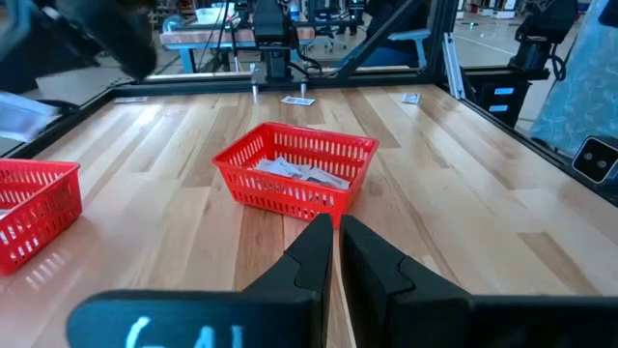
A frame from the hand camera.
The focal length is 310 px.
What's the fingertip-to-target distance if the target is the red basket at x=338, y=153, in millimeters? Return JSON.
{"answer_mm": 272}
